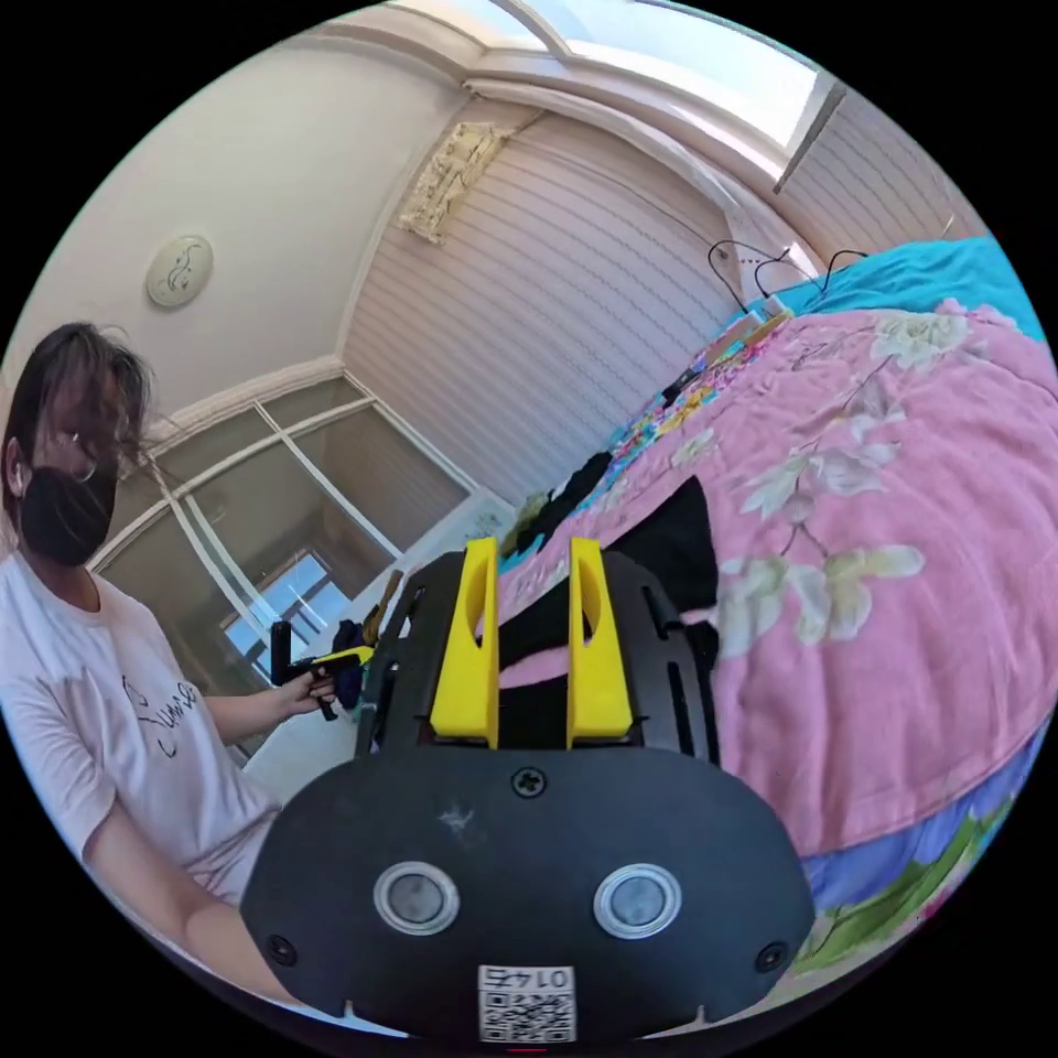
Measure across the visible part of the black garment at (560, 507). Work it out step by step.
Real size ≈ 52.9 cm
Edges: (517, 553), (610, 455)
Size in pixels = √((610 - 517)² + (553 - 455)²) = 135 px
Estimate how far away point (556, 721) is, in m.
0.24
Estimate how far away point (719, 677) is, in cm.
14.5
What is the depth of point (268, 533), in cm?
137.4
